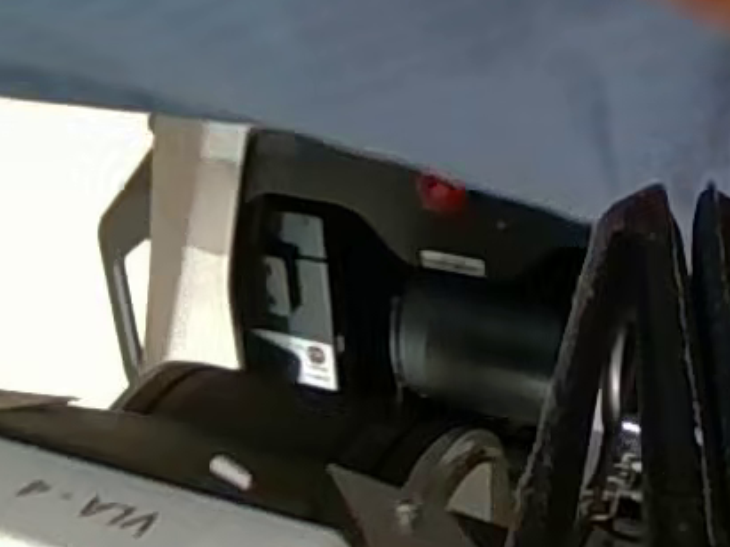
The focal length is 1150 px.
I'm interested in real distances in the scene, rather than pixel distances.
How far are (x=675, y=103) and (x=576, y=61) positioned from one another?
2.2 cm

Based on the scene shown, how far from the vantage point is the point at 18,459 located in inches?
19.10

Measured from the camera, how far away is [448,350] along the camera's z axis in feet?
2.487

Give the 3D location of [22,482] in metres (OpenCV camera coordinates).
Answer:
(-0.127, 0.080, 0.470)

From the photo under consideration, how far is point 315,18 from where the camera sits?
0.848ft

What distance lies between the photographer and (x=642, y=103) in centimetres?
22.1

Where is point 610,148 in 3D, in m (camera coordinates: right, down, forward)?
(0.051, -0.026, 0.234)

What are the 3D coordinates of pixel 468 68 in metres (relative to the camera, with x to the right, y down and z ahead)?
(0.022, -0.043, 0.241)

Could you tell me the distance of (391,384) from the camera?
808 millimetres

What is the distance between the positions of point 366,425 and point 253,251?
0.924 ft

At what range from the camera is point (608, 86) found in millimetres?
223

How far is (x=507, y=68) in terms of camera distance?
0.769 feet

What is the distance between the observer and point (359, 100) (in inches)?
10.51

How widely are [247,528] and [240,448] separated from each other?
69mm

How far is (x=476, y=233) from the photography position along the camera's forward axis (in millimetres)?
691
